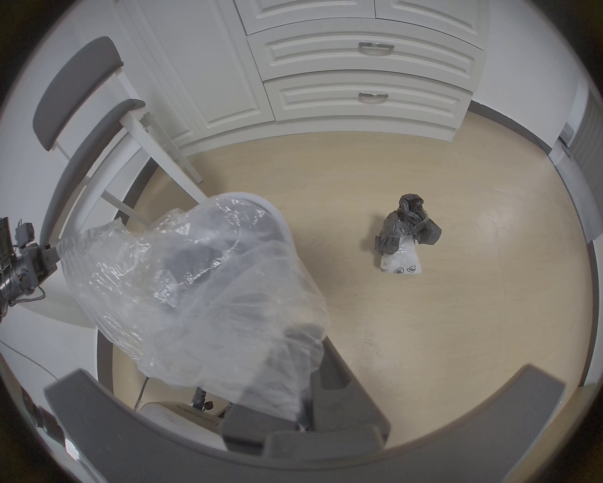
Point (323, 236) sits 0.439 metres from the camera.
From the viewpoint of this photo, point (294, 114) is 0.570 metres away.
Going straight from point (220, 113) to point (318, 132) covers 0.455 metres.
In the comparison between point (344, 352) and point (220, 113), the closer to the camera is point (344, 352).
